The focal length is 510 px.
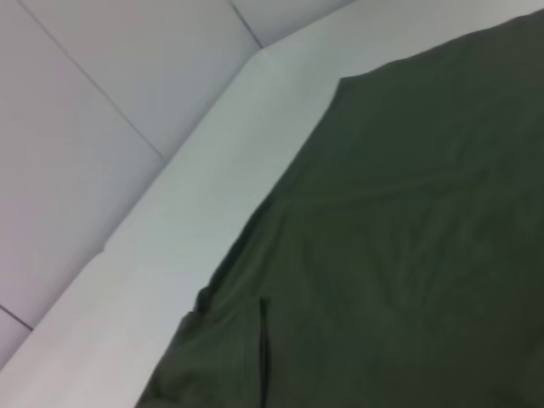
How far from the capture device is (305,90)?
822mm

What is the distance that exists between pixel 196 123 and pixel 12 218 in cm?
41.7

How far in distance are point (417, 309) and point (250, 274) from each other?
0.682ft

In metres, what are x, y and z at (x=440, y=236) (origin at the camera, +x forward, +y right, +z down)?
(0.397, 0.126, 0.023)

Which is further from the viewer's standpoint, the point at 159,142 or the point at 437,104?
the point at 159,142

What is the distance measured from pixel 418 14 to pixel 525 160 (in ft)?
1.404

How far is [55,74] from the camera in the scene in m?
0.895

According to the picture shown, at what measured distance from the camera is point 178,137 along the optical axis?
106.5 cm

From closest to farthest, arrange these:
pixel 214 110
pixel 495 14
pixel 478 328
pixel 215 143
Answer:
1. pixel 478 328
2. pixel 495 14
3. pixel 215 143
4. pixel 214 110

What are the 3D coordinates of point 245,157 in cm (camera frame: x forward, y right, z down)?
(77.7, -4.8, -7.4)

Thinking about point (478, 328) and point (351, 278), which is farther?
point (351, 278)

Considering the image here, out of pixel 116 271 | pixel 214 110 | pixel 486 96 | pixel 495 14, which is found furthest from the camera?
pixel 214 110

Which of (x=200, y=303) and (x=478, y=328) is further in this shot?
(x=200, y=303)

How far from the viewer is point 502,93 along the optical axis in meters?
0.482

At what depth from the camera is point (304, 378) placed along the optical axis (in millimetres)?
377

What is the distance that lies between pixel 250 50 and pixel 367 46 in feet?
1.561

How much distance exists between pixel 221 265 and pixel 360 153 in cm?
19.7

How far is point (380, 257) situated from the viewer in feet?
1.387

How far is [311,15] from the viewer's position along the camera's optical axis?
1.077m

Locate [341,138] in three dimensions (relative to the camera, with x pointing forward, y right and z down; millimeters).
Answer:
(620, 78, -82)

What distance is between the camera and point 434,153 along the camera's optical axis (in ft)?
1.572

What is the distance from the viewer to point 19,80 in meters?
0.852

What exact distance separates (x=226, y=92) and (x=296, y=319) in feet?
2.573
